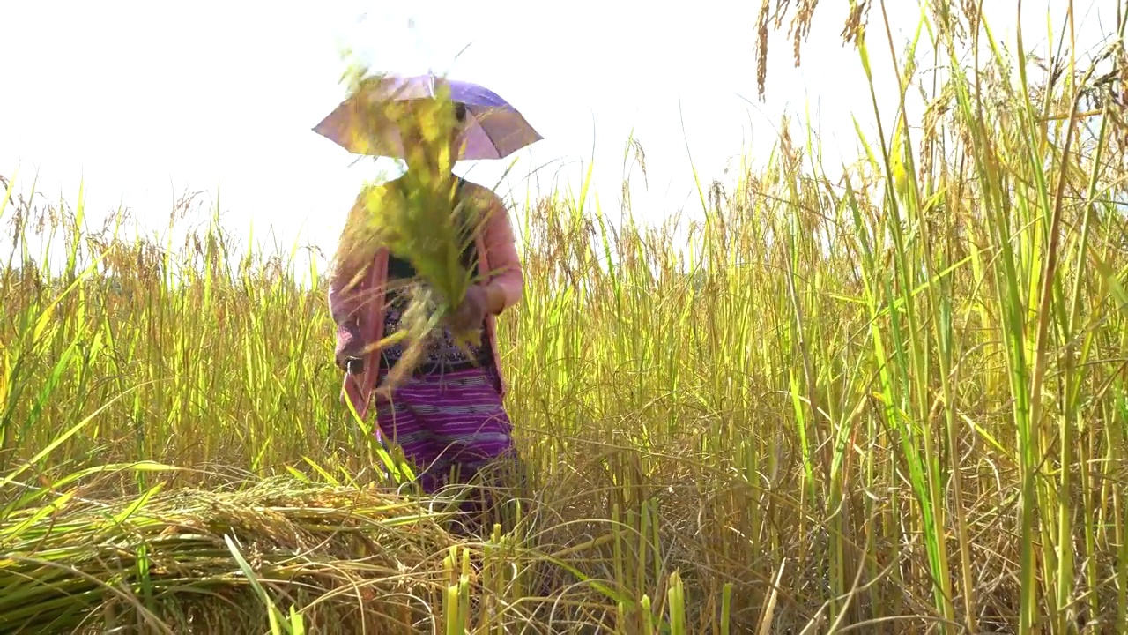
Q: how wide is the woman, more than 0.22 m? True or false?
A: true
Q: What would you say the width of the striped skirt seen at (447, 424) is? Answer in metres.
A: approximately 0.45 m
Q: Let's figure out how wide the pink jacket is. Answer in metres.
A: approximately 0.70 m
